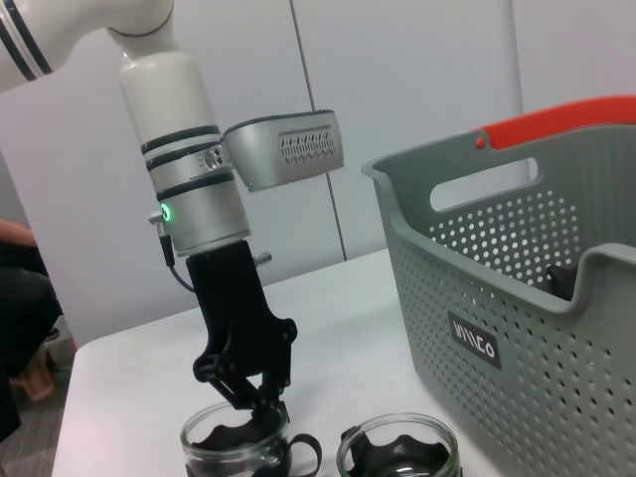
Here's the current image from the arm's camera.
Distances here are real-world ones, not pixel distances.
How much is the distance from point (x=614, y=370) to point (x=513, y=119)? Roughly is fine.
approximately 341 mm
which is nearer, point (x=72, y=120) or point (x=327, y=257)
point (x=72, y=120)
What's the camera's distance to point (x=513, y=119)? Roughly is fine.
approximately 557 mm
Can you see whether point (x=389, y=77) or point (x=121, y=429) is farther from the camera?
point (x=389, y=77)
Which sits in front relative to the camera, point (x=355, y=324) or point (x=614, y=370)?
point (x=614, y=370)
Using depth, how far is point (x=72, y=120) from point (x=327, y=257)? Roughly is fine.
approximately 391 mm
